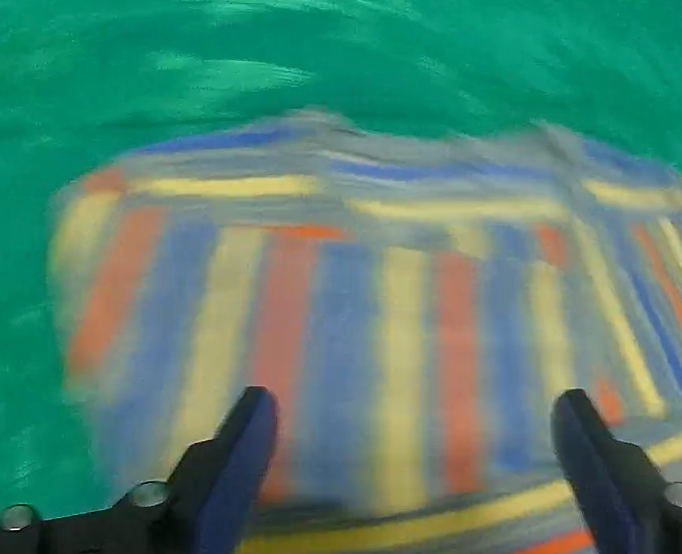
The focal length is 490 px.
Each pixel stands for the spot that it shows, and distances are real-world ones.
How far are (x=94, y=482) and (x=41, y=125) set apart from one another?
203 mm

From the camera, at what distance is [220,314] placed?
0.219m

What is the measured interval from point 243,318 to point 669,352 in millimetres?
243

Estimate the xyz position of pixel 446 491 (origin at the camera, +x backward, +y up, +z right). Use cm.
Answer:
(-19.9, -9.5, 4.4)

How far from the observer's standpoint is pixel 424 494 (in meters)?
0.197

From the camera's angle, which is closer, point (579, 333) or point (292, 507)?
point (292, 507)

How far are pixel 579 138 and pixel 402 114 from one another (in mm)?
130

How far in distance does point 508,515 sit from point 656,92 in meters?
0.401

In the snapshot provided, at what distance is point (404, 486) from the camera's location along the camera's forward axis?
0.197 m

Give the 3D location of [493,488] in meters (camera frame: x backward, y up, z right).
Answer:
(-0.202, -0.097, 0.066)

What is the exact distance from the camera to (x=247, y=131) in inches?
10.54

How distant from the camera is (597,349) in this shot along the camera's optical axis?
0.242 m

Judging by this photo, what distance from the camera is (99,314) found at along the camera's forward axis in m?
0.209

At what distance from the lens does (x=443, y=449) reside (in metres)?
0.207

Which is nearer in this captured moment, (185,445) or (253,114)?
(185,445)

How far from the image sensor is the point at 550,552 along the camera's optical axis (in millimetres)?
189

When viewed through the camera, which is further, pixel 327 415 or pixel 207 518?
pixel 327 415

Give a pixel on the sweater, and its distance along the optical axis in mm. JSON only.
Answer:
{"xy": [418, 298], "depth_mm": 239}
